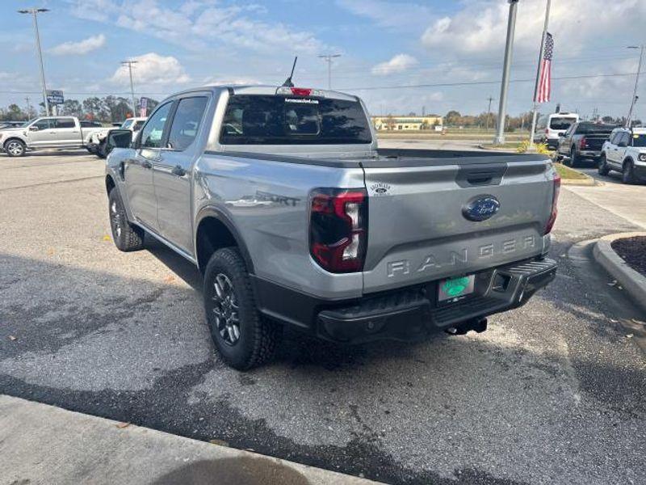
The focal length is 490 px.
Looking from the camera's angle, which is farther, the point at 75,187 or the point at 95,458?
the point at 75,187

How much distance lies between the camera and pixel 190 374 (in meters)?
3.47

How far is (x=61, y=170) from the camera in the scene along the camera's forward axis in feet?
58.6

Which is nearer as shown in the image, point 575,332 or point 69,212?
point 575,332

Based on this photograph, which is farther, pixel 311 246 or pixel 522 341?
pixel 522 341

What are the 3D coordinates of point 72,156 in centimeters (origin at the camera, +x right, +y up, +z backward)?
(-1281, 439, -2511)

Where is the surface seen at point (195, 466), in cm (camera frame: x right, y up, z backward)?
(-65, -114, -251)

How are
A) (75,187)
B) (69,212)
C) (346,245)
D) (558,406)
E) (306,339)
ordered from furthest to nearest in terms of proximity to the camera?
(75,187) > (69,212) > (306,339) > (558,406) > (346,245)

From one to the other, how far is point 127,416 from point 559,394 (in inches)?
108

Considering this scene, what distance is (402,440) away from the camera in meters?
2.78

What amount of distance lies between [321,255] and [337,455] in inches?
42.9

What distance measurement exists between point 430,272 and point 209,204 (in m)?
1.68

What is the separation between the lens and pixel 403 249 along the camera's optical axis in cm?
267

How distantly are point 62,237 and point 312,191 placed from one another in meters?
6.32

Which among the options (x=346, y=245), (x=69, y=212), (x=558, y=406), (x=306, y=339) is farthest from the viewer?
(x=69, y=212)

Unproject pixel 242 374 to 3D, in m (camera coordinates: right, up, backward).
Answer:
(-0.57, -0.93, -3.46)

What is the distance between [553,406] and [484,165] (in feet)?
5.21

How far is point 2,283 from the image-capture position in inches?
213

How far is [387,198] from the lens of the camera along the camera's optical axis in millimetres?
2521

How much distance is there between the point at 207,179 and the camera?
361 cm

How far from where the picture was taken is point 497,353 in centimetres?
383

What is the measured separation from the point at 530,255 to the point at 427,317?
1101mm

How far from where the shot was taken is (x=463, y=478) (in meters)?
2.49
